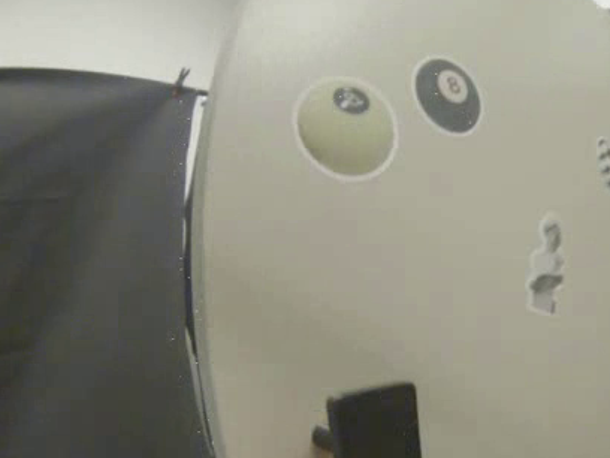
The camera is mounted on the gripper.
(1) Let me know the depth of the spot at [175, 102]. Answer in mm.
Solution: Depth: 1456 mm.
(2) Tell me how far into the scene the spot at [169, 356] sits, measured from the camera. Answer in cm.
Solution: Roughly 121.1 cm from the viewpoint.
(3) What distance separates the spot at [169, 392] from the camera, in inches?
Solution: 46.2 in from the camera.
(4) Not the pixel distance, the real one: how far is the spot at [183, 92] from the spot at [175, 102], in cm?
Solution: Looks like 5.3 cm.
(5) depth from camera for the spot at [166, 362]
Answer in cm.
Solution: The camera is 120.0 cm from the spot at [166, 362].
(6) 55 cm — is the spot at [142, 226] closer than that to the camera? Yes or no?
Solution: No
